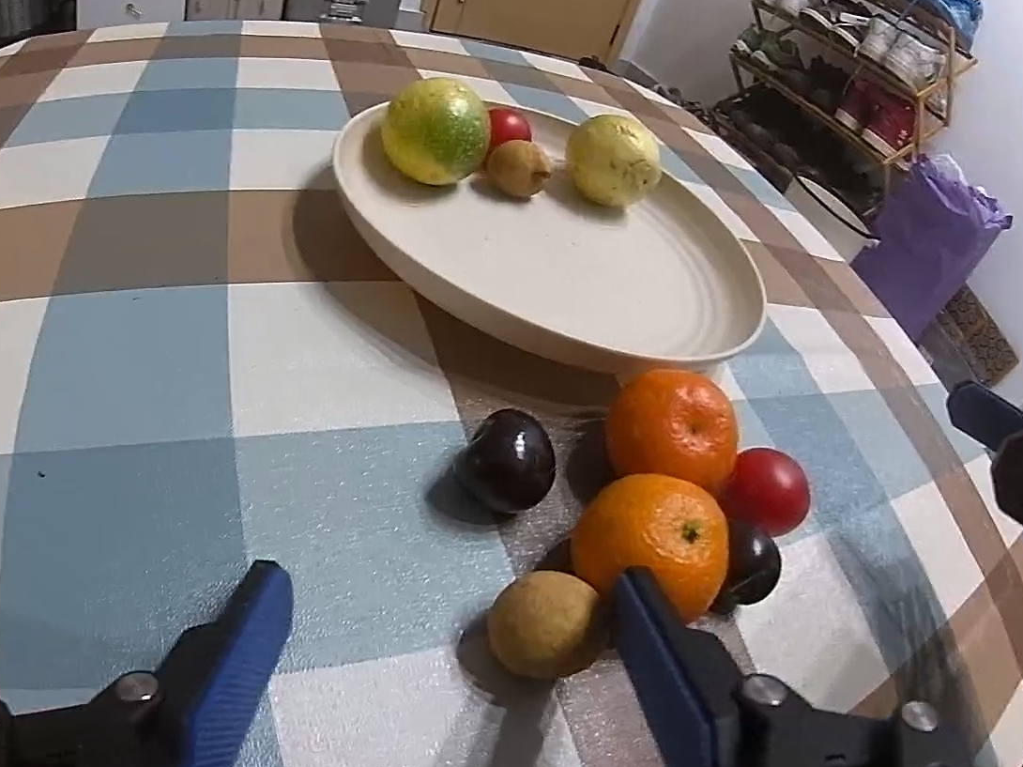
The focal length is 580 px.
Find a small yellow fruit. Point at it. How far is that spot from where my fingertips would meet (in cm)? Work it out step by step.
Where the fingertips would meet: pixel (449, 571), depth ≈ 13.1 cm
Small yellow fruit: pixel (542, 622), depth ≈ 11.4 cm
Forward = object depth - fingertip depth = 11.4 - 13.1 = -1.7 cm
Right of the fingertips ≈ 2.0 cm
Down from the fingertips ≈ 0.7 cm
Total distance = √(forward² + right² + down²) = √((-1.7)² + 2.0² + 0.7²) = 2.7 cm
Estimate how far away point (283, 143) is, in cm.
25.2
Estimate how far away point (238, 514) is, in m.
0.135
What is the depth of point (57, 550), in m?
0.114
